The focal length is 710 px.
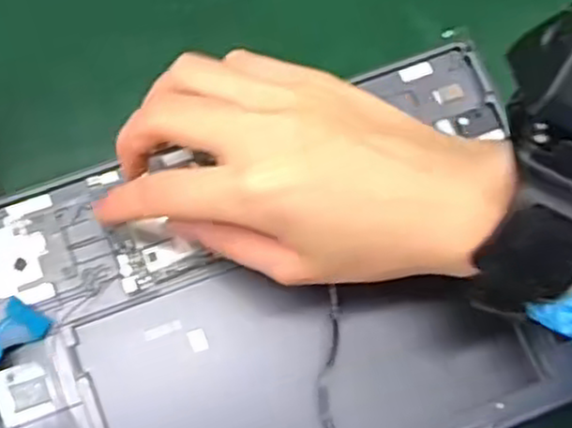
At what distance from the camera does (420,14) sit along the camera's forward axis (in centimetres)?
37.2

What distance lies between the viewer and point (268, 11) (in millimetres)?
370

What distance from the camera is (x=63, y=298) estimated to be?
0.970ft

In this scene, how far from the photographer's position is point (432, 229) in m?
0.247

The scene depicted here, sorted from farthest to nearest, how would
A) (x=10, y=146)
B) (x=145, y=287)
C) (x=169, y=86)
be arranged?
1. (x=10, y=146)
2. (x=145, y=287)
3. (x=169, y=86)

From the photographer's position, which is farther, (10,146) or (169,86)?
(10,146)

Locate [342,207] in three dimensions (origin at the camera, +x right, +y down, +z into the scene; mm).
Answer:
(18, -2, 239)

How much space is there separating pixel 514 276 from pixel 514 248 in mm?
12

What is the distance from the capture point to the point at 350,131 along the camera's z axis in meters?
0.249

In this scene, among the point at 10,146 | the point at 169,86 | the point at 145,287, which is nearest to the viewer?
the point at 169,86

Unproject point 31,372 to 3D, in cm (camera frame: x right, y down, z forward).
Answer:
(-10.7, 6.6, 28.4)

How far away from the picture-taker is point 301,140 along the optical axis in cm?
23.8

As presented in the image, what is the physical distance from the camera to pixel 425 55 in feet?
1.127

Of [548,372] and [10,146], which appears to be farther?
[10,146]

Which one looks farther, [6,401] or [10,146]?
[10,146]

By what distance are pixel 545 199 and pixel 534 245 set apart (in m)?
0.016

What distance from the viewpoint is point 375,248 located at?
0.248 metres

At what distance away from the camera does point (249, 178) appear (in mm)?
235

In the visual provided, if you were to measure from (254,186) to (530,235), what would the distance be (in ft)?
0.299

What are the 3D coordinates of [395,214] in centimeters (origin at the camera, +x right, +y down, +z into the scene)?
(3.6, 0.1, 24.3)

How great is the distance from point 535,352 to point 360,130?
0.131m

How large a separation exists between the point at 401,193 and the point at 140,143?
0.315 ft

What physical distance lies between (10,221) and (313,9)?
18.5cm
